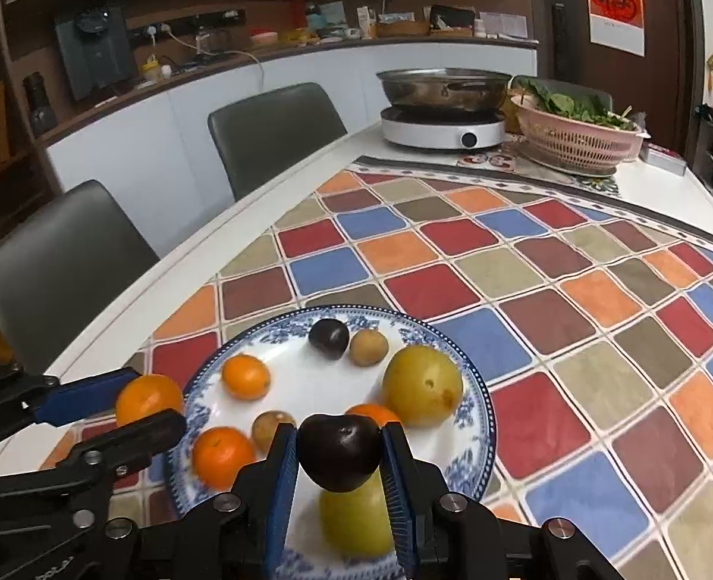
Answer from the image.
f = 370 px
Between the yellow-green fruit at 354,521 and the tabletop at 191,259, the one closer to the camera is the yellow-green fruit.
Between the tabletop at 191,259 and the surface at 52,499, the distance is 39.3cm.
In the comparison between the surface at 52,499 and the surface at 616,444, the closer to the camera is the surface at 52,499.
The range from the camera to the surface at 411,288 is 33.0cm.
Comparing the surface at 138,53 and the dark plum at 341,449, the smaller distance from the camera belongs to the dark plum at 341,449.
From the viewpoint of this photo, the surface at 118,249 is 66.6cm away.
